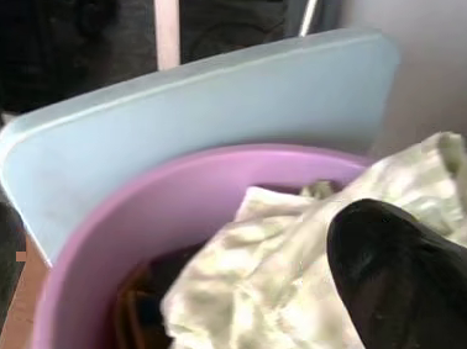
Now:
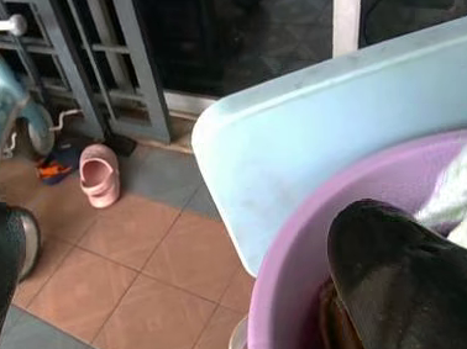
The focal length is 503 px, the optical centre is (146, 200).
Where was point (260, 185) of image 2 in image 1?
[59, 196]
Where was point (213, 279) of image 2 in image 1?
hidden
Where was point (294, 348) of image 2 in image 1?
[86, 344]
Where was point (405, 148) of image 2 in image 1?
[182, 161]
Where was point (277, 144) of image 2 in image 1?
[71, 158]
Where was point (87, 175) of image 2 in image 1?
out of view
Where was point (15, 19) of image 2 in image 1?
out of view
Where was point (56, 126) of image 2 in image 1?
out of view
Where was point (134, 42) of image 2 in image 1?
out of view
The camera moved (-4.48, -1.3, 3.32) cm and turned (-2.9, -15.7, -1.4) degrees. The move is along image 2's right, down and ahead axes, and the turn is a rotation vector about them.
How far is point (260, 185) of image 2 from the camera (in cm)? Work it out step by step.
Same point in image 1: (59, 196)
Lens distortion: small
With the camera's turn undone = (59, 196) rotated by (2.9, 15.7, 1.4) degrees = (198, 170)
Parallax in x = 198 - 260 = -62 px
Pixels from centre = 198 - 146 = 52 px
Depth = (focal length · move right - pixels from centre · move ahead) / parallax = (503 · (-4.48) - 52 · 3.32) / (-62) = (-2253.44 - 172.64) / (-62) = -2426.08 / (-62) = 39.1 cm
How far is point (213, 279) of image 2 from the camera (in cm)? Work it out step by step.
Same point in image 1: hidden, so can't triangulate
Estimated depth ≈ 101.3 cm
